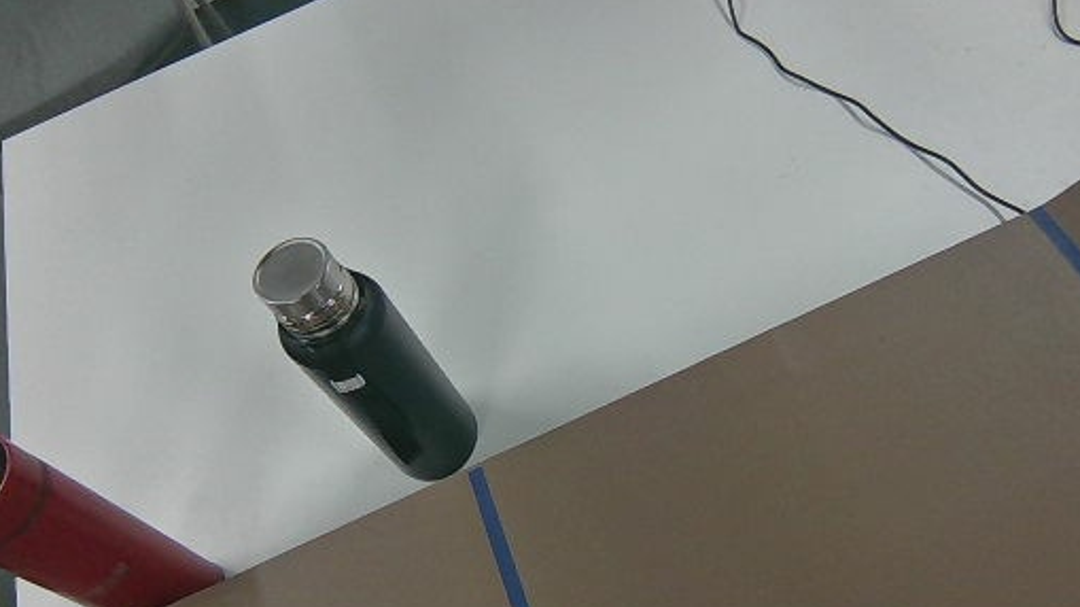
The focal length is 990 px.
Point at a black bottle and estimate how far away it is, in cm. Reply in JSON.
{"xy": [344, 332], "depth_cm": 59.2}
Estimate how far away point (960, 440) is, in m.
0.571
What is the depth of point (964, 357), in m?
0.597
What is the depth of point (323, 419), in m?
0.788
